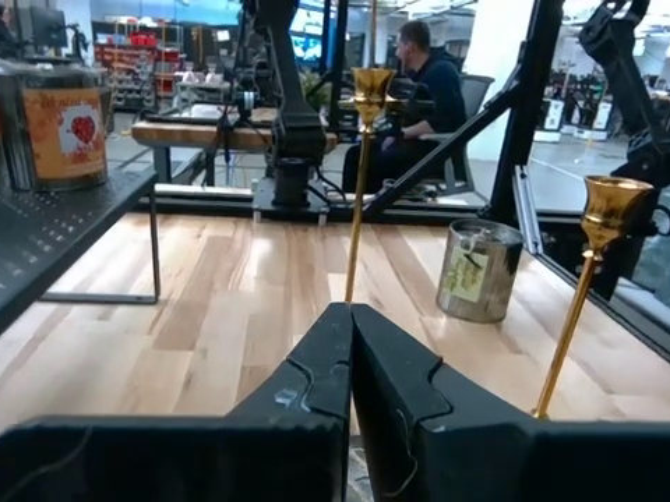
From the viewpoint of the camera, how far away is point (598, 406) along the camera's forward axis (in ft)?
1.309

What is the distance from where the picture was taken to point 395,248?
0.718m

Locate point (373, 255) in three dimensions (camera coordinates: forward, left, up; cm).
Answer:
(68.3, -5.6, -0.7)

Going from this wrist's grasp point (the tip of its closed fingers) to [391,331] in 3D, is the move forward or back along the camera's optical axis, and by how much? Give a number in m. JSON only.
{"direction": "back", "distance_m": 0.021}

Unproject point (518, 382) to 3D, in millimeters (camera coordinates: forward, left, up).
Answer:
(420, -167, -120)

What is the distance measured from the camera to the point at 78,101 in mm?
343

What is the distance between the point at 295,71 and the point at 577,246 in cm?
62.4

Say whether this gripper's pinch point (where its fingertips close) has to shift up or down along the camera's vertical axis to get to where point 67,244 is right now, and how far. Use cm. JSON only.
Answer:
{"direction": "up", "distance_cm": 2.4}

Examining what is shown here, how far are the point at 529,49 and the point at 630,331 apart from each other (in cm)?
45.4

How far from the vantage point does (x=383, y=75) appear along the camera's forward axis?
32.9 cm

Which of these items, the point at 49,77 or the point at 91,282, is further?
the point at 91,282

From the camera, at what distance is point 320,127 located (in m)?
0.722

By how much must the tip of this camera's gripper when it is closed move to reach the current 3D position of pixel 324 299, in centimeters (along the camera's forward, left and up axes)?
(42.7, 1.7, -3.7)

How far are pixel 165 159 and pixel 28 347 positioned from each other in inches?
60.30

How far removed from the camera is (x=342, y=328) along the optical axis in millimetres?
91

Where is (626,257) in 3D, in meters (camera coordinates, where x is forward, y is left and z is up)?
(0.947, -0.590, -0.013)

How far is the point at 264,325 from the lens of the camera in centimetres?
47.0

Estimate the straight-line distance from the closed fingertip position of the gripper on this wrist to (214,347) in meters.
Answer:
0.343

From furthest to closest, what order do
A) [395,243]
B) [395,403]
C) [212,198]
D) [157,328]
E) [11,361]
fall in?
[212,198]
[395,243]
[157,328]
[11,361]
[395,403]

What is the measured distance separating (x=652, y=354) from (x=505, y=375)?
0.594 feet

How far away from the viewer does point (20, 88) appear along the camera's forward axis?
32.1 centimetres

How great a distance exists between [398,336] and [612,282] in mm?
993

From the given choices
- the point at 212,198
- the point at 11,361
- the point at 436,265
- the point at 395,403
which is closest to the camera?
the point at 395,403

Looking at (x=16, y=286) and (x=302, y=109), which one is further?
(x=302, y=109)

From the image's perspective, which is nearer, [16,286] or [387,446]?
[387,446]

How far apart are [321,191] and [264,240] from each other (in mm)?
172

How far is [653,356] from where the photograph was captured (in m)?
0.482
